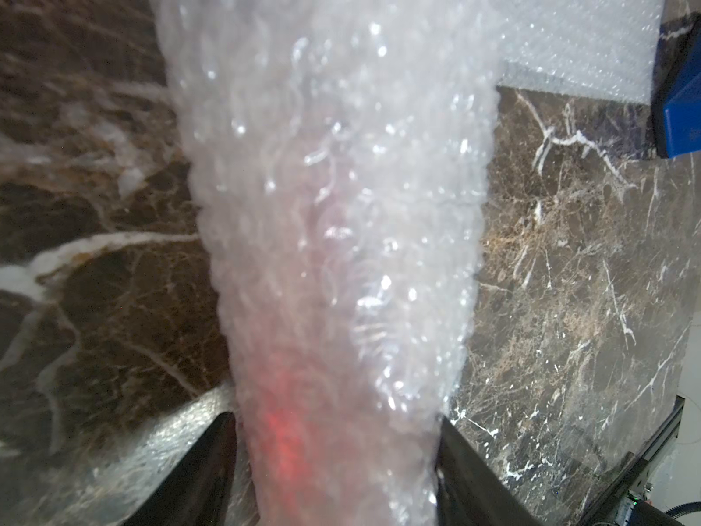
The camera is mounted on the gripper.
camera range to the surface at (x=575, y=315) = 0.276 m
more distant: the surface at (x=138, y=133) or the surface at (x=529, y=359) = The surface at (x=529, y=359)
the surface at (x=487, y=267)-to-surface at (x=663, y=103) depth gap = 0.105 m
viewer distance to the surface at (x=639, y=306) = 0.371 m
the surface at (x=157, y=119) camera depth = 0.086 m
